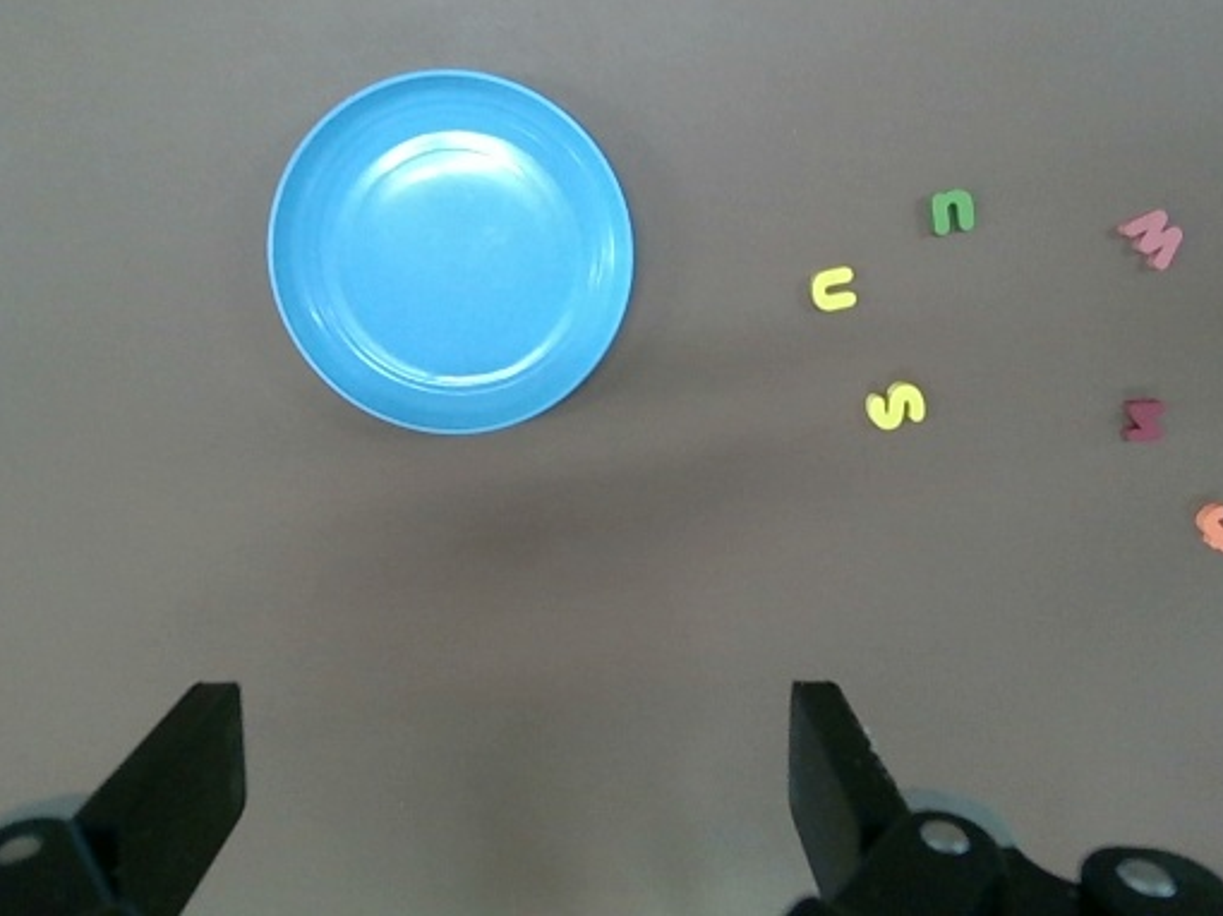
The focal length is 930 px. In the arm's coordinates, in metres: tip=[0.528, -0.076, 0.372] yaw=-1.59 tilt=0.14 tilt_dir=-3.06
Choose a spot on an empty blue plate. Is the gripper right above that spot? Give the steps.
Empty blue plate: pixel (454, 252)
Where the gripper would land: (550, 314)
Offset right in the picture ~ -0.053 m
Offset up in the picture ~ 0.036 m
Picture right, in the arm's axes = (cos(yaw), sin(yaw)) = (cos(-1.59), sin(-1.59)) = (-0.019, -1.000)
Picture up, in the arm's axes = (-sin(yaw), cos(yaw)) = (1.000, -0.019)
Move = offset right * picture right + offset up * picture up = -0.053 * (-0.019, -1.000) + 0.036 * (1.000, -0.019) = (0.037, 0.052) m
Target = tip + move = (0.528, -0.076) + (0.037, 0.052) = (0.565, -0.024) m
Distance to move = sqrt(0.037**2 + 0.052**2) = 0.064 m
Lined up (within 0.02 m)? 0.064 >= 0.02, so no
